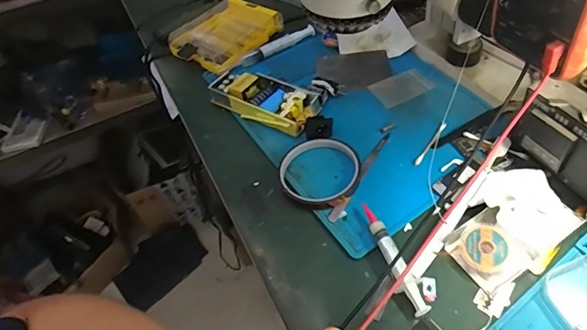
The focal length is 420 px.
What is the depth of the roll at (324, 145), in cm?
44.9
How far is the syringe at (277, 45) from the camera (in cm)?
61.1
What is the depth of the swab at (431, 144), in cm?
47.3
